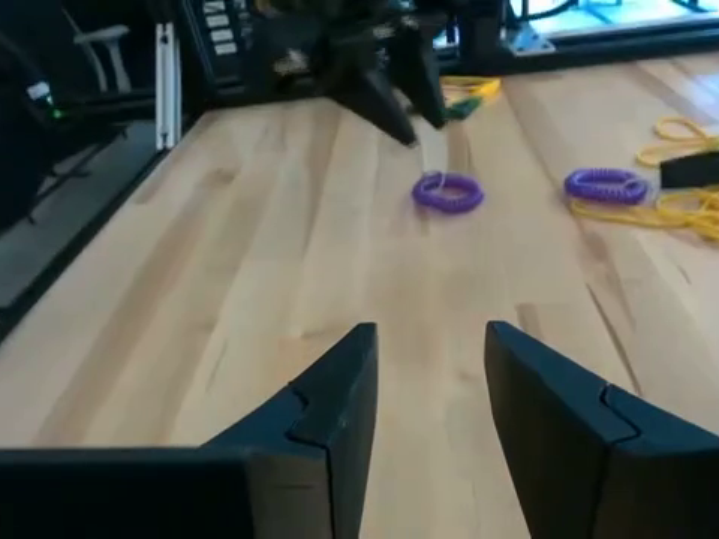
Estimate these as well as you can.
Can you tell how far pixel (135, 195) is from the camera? 466 millimeters
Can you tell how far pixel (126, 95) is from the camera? 674 millimeters
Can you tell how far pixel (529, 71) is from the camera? 574 millimeters
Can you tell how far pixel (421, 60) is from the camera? 339 millimeters
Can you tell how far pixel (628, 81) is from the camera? 509 millimeters
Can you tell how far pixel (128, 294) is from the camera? 341 millimeters
